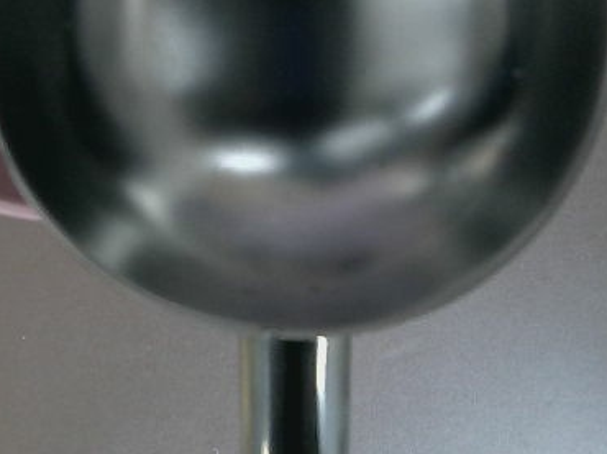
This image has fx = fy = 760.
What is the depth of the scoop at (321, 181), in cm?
12.2
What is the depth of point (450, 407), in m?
0.302
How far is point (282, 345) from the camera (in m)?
0.105
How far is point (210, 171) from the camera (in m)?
0.122
